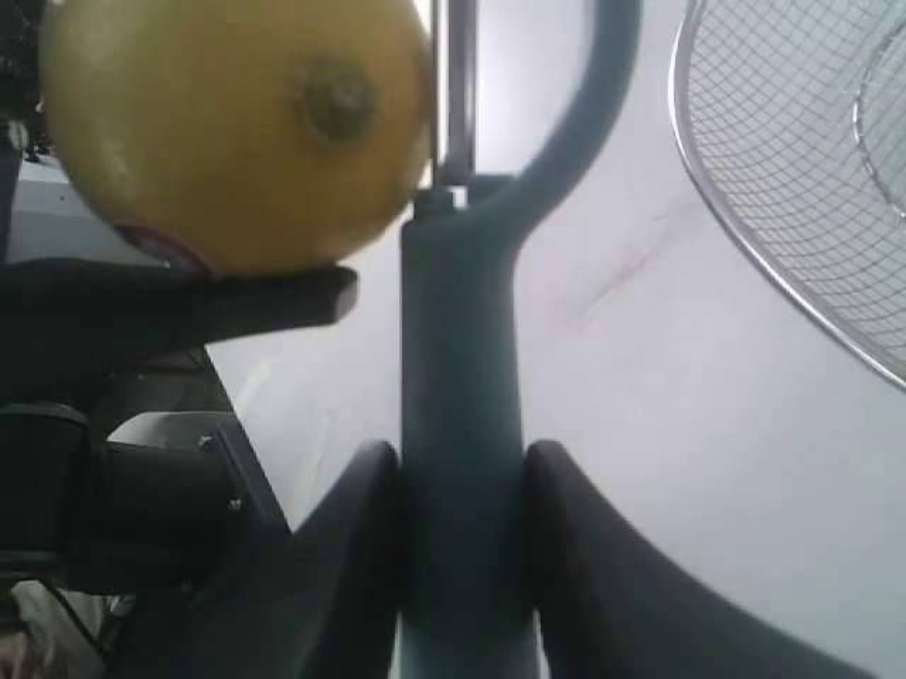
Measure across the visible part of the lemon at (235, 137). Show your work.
True size ≈ 5.1 cm
Edge pixels: (51, 137), (428, 137)
Size in the image = 428 − 51 = 377 px
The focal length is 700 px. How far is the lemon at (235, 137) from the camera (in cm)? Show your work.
Depth = focal length × true size ÷ size in the image = 700 × 5.1 ÷ 377 = 9.5 cm
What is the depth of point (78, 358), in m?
0.117
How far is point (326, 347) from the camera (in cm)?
47.6
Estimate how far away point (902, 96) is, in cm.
25.9
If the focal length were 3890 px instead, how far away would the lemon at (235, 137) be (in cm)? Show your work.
Depth = focal length × true size ÷ size in the image = 3890 × 5.1 ÷ 377 = 52.6 cm
